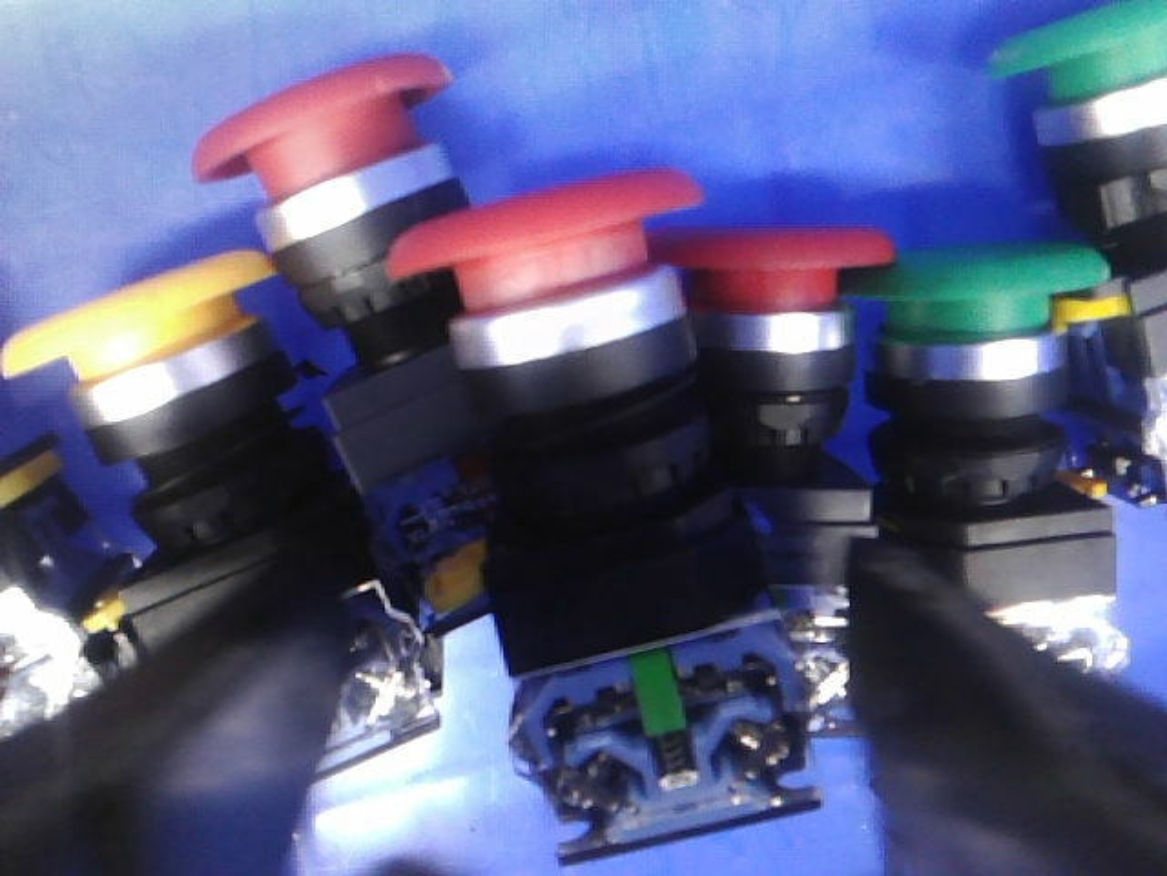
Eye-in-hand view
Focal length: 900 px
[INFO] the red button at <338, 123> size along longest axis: 3.6 cm
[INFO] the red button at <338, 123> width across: 1.2 cm
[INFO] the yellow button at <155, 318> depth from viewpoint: 11.4 cm
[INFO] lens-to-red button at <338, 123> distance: 11.5 cm
